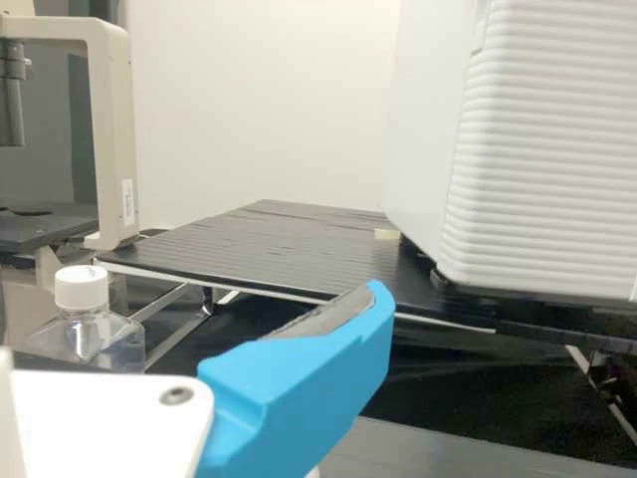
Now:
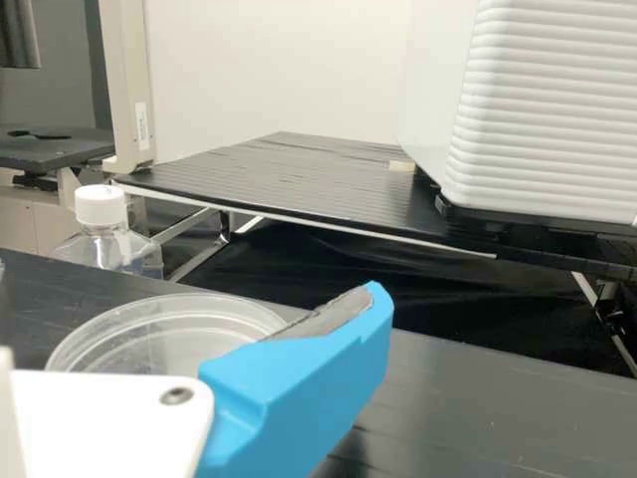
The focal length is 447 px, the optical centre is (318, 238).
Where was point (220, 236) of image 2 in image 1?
[202, 308]
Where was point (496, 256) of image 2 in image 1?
[493, 331]
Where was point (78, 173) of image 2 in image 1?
[56, 249]
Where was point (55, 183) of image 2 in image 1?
[31, 261]
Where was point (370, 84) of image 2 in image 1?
[350, 153]
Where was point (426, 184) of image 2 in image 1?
[413, 254]
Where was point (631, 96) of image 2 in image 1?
[619, 175]
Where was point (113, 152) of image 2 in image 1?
[96, 228]
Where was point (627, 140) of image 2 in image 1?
[618, 218]
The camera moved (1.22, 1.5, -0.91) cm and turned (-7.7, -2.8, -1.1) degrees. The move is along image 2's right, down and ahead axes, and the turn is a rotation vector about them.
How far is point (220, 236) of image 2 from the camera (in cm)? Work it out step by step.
Same point in image 1: (202, 308)
Lens distortion: small
Corrected for the turn = (202, 308) rotated by (7.7, 2.8, 1.1) degrees = (226, 245)
Parallax in y = 245 - 236 = 9 px, too small to triangulate
Depth by eye: about 77.1 cm
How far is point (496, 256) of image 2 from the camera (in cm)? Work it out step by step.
Same point in image 1: (493, 331)
Lens distortion: small
Corrected for the turn = (493, 331) rotated by (7.7, 2.8, 1.1) degrees = (514, 274)
Parallax in x = 514 - 496 = 18 px
Pixels from centre = 514 - 318 = 196 px
Depth = (focal length * move right - pixels from centre * move ahead) / parallax = (447 * 1.22 - 196 * (-0.91)) / 18 = (545.34 - (-178.36)) / 18 = 723.7 / 18 = 40.2 cm
